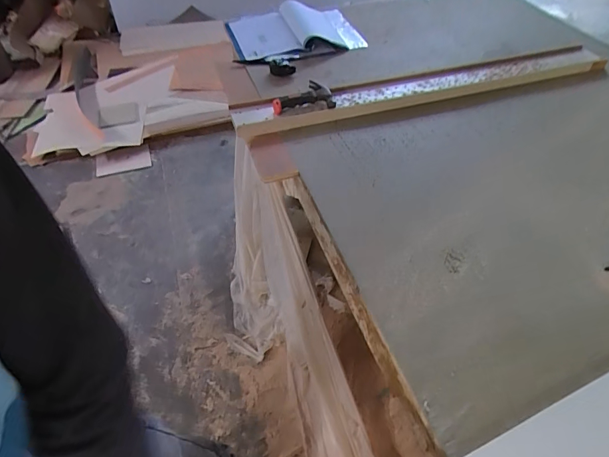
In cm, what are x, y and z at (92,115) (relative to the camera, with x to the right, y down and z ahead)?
(-117.5, -62.7, 212.3)

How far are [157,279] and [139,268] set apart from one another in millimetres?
120

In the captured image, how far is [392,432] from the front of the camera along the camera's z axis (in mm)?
1039

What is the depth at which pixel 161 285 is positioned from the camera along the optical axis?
1.559 m

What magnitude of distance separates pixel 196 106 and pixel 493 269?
6.224 feet

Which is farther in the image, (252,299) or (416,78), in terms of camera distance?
(252,299)

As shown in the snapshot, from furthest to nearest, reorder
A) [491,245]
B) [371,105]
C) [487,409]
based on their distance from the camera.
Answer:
[371,105], [491,245], [487,409]

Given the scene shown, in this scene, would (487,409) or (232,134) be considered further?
(232,134)

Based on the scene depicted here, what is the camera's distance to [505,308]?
61.1 centimetres

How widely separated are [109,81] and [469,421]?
107.81 inches

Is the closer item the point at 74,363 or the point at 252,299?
the point at 74,363

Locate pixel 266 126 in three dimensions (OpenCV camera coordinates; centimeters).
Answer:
(-9.5, -25.6, 96.1)

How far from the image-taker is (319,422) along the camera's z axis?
1170 mm

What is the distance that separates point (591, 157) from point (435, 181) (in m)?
0.418

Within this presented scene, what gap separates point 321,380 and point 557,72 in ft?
3.596

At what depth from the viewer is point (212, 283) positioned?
1.633 m

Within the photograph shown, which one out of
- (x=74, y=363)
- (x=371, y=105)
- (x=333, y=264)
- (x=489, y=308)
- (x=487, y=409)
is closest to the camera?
(x=74, y=363)

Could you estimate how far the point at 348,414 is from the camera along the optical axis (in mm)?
1082

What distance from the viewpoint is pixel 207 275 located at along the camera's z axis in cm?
165.5

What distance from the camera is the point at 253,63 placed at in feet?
3.569

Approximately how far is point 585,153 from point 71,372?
1090 mm

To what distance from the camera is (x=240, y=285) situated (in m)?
1.564

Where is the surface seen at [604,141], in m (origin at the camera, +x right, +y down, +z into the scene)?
(0.738, -0.213, 0.946)
